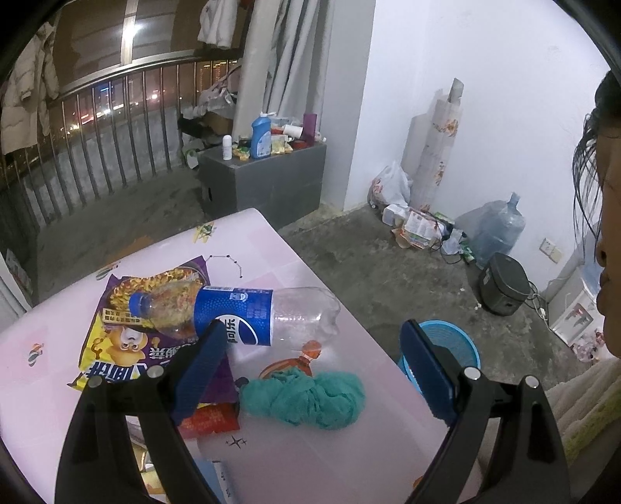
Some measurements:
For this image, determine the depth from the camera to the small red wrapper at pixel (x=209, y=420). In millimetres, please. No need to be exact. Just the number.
176
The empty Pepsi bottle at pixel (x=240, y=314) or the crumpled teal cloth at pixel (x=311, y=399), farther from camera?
empty Pepsi bottle
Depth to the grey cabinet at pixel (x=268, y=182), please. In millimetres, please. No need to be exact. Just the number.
991
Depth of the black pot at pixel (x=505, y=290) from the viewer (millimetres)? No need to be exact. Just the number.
827
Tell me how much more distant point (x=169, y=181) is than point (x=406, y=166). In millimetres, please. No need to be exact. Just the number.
245
